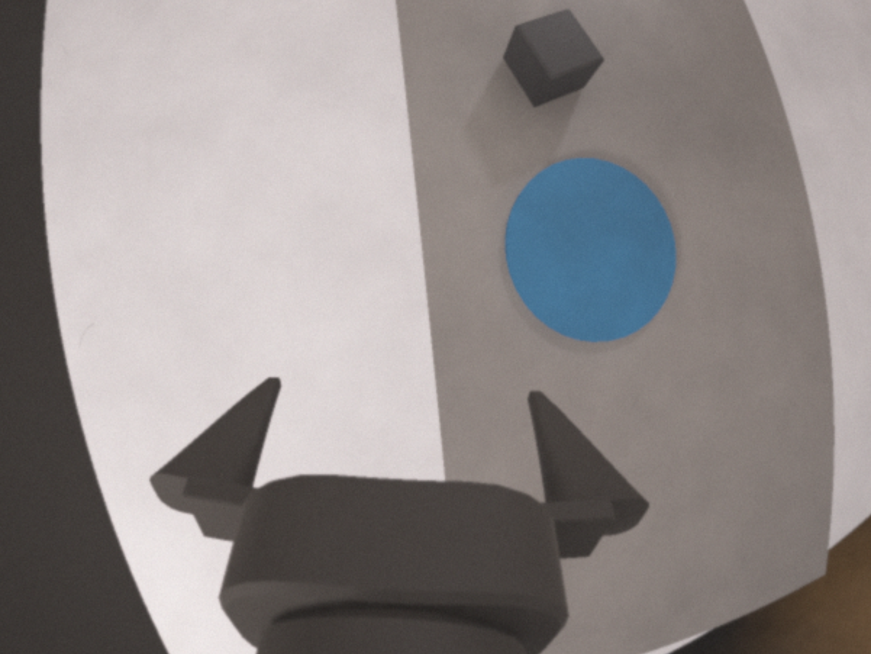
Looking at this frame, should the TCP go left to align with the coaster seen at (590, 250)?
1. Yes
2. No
2
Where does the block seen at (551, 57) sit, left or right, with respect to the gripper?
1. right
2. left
1
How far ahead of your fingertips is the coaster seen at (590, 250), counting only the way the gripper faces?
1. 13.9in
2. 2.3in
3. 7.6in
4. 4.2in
4
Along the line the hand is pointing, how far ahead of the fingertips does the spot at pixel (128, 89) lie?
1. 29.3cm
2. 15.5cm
2
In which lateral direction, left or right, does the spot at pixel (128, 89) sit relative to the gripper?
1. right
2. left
2
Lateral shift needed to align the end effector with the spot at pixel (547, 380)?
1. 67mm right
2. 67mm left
1
